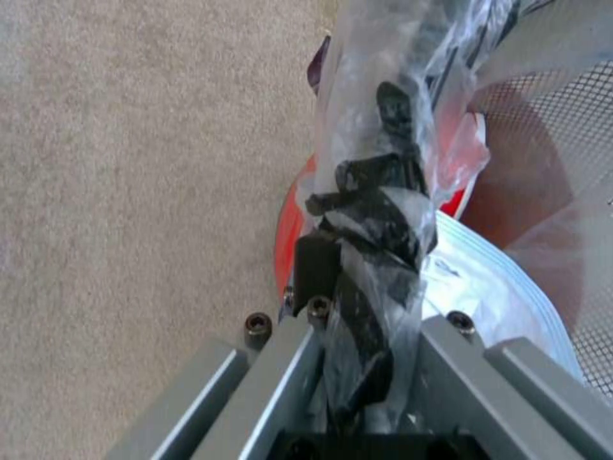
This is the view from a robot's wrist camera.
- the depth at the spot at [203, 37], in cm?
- The camera is 40.7 centimetres from the spot at [203, 37].
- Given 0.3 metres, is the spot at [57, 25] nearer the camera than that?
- No
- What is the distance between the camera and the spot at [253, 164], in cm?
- 39.8 centimetres from the camera.
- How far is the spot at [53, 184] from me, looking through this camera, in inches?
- 13.2 inches or so.
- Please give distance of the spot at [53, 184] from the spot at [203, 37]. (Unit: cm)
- 21.8 centimetres or so.
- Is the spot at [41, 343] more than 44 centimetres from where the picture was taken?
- No
